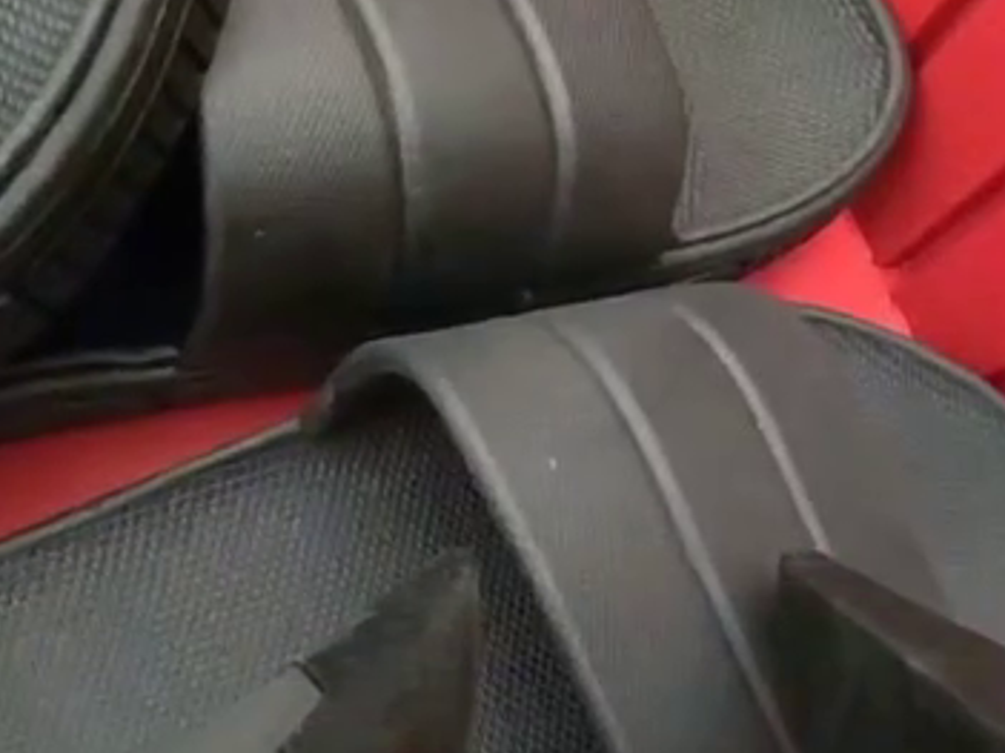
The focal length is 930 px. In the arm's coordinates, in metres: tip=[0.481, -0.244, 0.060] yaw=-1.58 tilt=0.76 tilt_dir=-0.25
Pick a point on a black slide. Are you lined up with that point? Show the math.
Black slide: at (642, 439)
Where the gripper would land if it went straight down: (626, 582)
Error right in the image ~ 0.001 m
Error up in the image ~ 0.015 m
Image right, in the arm's axes = (cos(yaw), sin(yaw)) = (cos(-1.58), sin(-1.58)) = (-0.009, -1.000)
Image up, in the arm's axes = (-sin(yaw), cos(yaw)) = (1.000, -0.009)
Move = error right * image right + error up * image up = 0.001 * (-0.009, -1.000) + 0.015 * (1.000, -0.009) = (0.015, -0.001) m
Goal = tip + move = (0.481, -0.244) + (0.015, -0.001) = (0.496, -0.245) m
Length of the move = sqrt(0.015**2 + (-0.001)**2) = 0.015 m
Lined up (within 0.02 m)? 0.015 < 0.02, so yes
